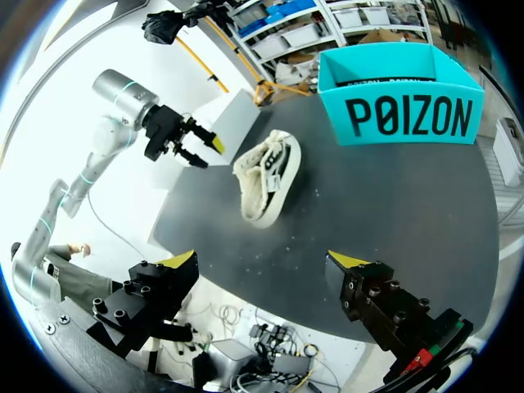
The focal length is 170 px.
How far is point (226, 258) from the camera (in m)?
0.404
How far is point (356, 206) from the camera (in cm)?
29.3
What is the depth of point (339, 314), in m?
0.214
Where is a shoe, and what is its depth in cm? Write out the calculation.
Position in the image: (266, 175)
Opposite edges: (234, 164), (290, 188)
Apparent size = √((290 − 234)² + (188 − 164)²) = 61 px
Actual size ≈ 13.9 cm
Distance from the camera = focal length × actual size ÷ apparent size = 170 × 13.9 ÷ 61 = 38.7 cm
